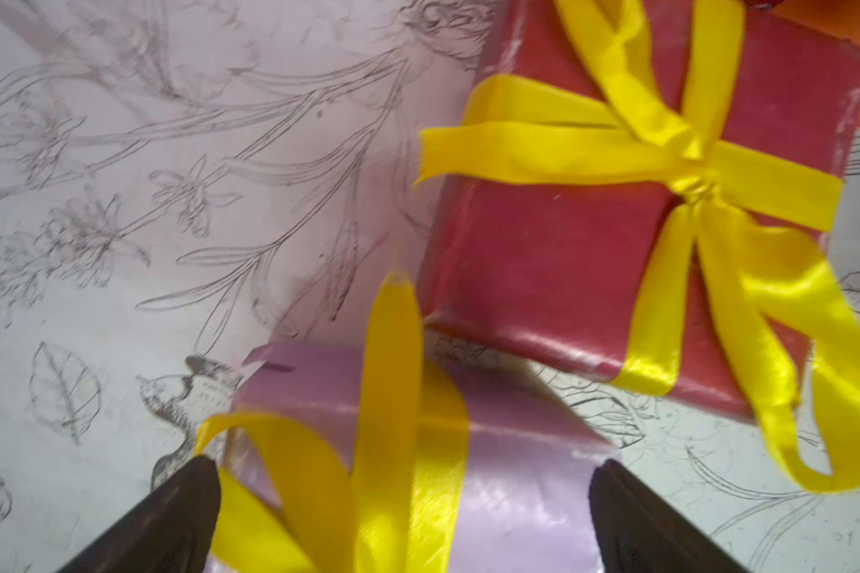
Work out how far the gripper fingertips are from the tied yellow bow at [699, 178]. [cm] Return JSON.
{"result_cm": 12.4}
